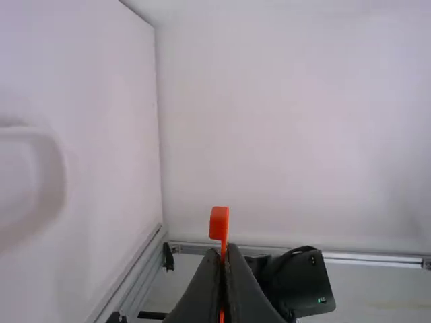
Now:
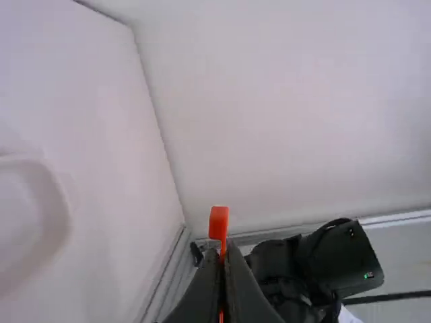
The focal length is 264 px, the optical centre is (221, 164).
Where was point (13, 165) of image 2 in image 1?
[30, 134]
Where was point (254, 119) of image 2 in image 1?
[249, 138]
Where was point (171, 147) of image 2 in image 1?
[165, 147]
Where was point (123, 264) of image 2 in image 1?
[99, 249]
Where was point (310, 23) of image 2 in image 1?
[318, 64]
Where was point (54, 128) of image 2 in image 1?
[68, 107]
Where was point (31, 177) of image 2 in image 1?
[40, 149]
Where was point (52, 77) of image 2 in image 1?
[76, 59]
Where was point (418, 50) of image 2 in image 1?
[405, 111]
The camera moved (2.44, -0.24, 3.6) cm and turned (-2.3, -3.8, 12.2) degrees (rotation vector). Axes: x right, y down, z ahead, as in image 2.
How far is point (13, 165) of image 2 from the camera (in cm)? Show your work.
Match in image 1: (30, 134)
Lens distortion: small
Without the rotation = (30, 134) rotated by (2.3, 3.8, -12.2) degrees = (52, 162)
Parallax in x = 52 - 13 = 39 px
Pixels from centre = 52 - 221 = -169 px
Depth = (focal length * move right - pixels from centre * move ahead) / parallax = (264 * 2.44 - (-169) * 3.6) / 39 = (644.16 - (-608.4)) / 39 = 1252.56 / 39 = 32.1 cm
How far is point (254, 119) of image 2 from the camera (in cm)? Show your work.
Match in image 1: (249, 138)
Lens distortion: small
Without the rotation = (249, 138) rotated by (2.3, 3.8, -12.2) degrees = (260, 120)
Parallax in x = 260 - 254 = 6 px, too small to triangulate
Depth by eye ≈ 85.9 cm
